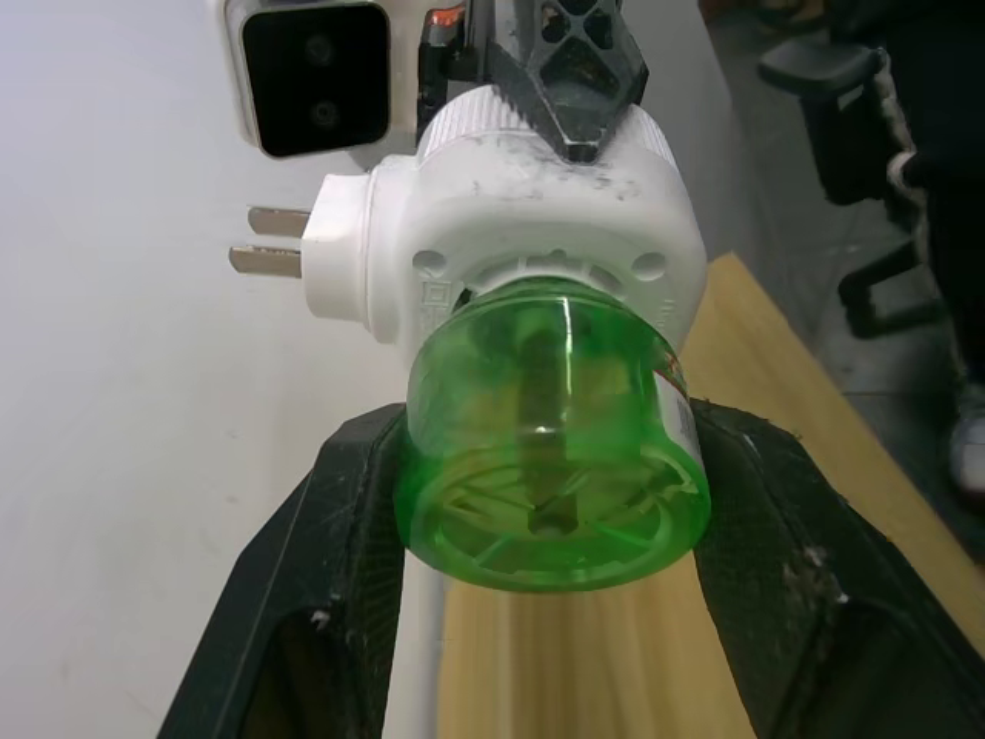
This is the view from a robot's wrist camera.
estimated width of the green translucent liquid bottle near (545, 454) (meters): 0.034
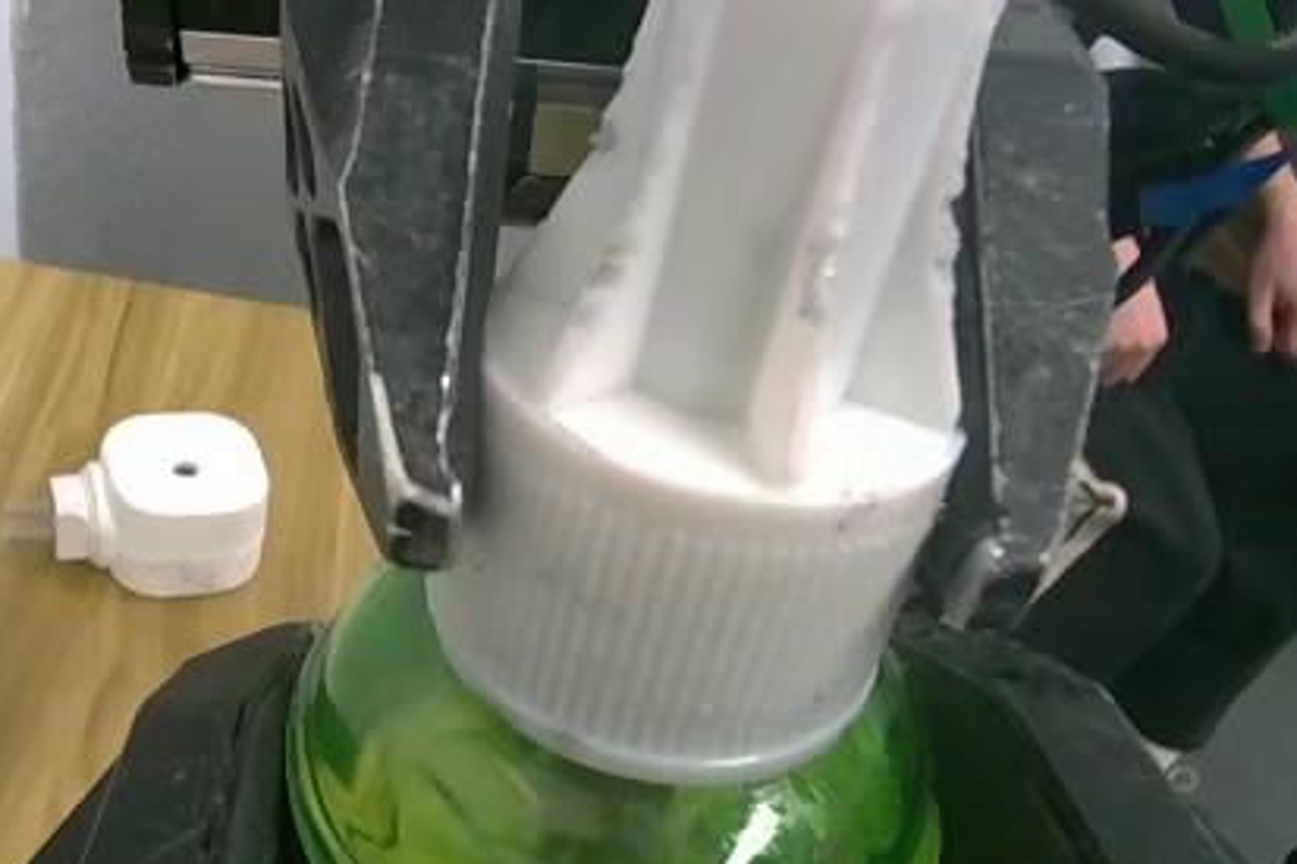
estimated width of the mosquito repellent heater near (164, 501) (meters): 0.070
